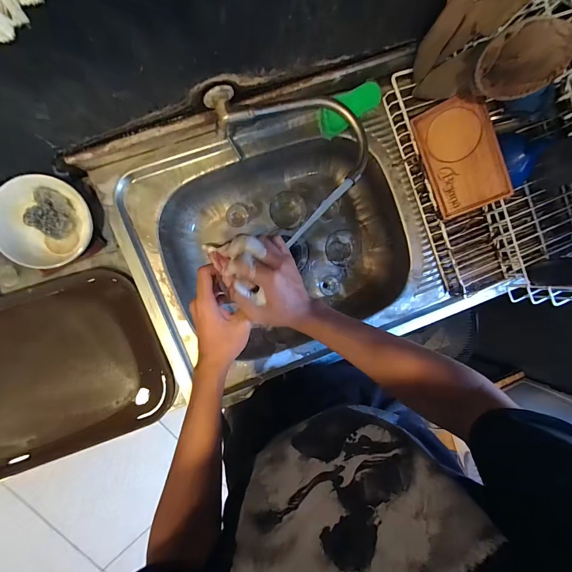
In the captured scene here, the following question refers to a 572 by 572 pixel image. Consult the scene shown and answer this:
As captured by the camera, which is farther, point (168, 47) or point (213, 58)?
point (213, 58)

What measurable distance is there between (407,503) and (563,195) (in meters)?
0.72

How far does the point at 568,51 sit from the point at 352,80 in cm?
30.9

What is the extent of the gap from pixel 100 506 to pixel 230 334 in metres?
1.57

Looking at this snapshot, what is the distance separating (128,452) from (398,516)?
161.9 centimetres

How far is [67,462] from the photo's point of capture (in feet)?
4.73

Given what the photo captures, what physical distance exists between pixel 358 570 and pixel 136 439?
1.60 metres

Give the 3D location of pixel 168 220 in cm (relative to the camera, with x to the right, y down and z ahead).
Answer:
(-22.7, -12.8, 66.2)

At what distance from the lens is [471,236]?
652 millimetres

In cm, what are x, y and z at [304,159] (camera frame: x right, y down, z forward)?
(4.3, -28.3, 74.7)

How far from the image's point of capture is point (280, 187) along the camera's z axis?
76.0 centimetres

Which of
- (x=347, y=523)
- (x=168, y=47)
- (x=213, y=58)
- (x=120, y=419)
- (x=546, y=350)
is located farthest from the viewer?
(x=546, y=350)

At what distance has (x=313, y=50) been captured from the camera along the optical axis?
503 mm

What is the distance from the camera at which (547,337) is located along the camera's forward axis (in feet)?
2.97

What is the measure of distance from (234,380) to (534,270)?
0.63 metres

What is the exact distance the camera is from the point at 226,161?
627 millimetres

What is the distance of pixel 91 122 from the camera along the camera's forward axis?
49.4 centimetres

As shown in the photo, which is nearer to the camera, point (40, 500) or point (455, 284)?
point (455, 284)

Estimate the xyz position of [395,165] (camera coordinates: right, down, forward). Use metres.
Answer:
(0.219, -0.237, 0.647)

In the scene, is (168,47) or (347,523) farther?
(168,47)

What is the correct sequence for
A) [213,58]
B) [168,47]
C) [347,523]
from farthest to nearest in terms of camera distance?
1. [213,58]
2. [168,47]
3. [347,523]

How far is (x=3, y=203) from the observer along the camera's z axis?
21.96 inches

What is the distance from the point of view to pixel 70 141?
0.52 m
